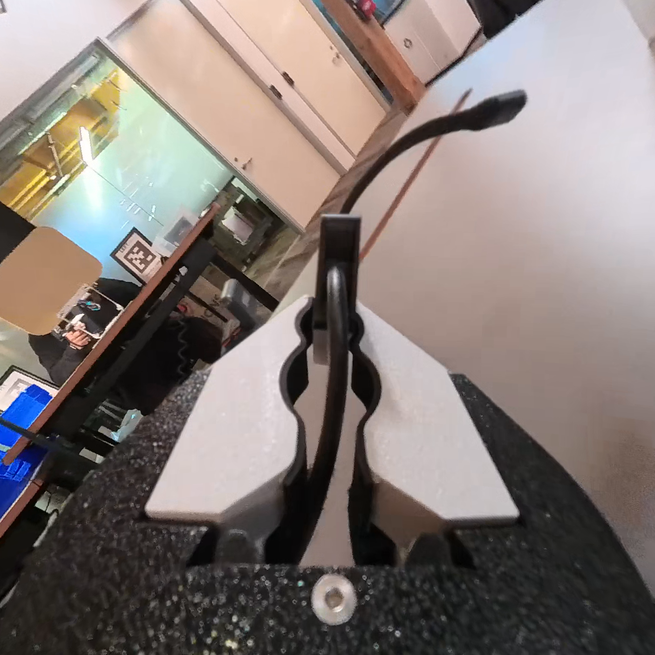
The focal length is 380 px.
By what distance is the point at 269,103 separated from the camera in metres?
4.175

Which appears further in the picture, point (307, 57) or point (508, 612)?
point (307, 57)

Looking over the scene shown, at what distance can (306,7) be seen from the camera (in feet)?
14.420

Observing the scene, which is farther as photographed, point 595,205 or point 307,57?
point 307,57

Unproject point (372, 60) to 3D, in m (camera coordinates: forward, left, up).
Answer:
(3.277, -0.393, 2.260)

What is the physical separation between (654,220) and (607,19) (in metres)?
0.304

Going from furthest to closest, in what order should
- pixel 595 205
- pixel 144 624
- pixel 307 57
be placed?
pixel 307 57
pixel 595 205
pixel 144 624

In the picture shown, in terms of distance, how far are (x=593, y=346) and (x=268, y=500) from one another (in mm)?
163

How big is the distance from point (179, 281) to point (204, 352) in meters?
0.549

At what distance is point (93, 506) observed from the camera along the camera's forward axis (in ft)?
0.209

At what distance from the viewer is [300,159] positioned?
434.8 centimetres

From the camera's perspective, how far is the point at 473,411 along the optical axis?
83mm

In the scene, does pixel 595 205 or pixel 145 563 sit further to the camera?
pixel 595 205

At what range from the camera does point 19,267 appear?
126.5 cm

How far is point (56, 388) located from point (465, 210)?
2.427 m

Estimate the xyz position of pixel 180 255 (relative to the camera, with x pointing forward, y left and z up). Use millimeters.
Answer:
(1516, 584, 281)

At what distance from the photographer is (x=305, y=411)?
313mm

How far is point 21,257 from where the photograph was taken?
4.154 ft

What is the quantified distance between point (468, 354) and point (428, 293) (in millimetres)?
83

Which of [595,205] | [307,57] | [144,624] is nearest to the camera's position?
[144,624]

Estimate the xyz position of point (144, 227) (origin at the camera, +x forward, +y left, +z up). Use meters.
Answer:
(3.530, 1.692, 0.912)

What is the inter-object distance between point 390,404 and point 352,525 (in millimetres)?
141

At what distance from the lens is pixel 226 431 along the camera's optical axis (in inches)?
3.08
